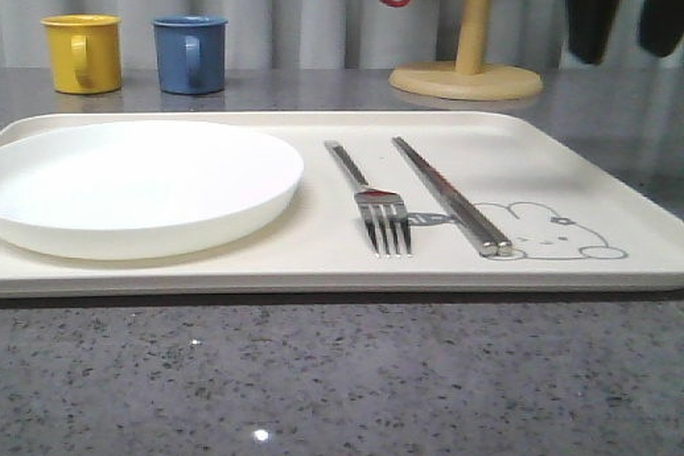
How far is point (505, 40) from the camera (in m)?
0.764
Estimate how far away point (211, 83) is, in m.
0.638
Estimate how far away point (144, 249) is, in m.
0.286
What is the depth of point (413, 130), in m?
0.499
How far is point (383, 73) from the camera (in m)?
0.778
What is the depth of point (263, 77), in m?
0.778
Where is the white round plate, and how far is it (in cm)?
(21, 188), 38.4 cm
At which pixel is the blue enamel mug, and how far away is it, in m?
(190, 48), 0.602 m
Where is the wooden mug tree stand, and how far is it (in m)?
(466, 78), 0.662 m
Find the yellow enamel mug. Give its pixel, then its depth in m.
(83, 49), 0.606 m
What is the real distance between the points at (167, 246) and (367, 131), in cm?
25.9
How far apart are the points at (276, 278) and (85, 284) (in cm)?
7.7
